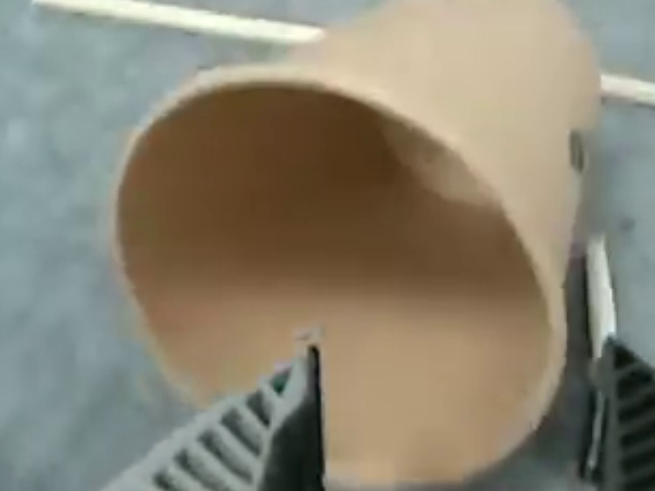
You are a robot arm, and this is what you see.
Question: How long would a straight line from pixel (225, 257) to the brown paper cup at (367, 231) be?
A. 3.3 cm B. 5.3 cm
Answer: A.

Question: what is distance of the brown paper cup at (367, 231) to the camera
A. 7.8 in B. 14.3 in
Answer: A.

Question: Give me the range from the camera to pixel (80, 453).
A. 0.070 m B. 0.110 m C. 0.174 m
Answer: C.

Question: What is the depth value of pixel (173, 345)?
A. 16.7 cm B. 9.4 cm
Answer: A.

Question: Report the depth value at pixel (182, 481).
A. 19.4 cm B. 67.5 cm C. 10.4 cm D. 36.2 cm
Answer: C.

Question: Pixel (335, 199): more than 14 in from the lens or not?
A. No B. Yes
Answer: A.

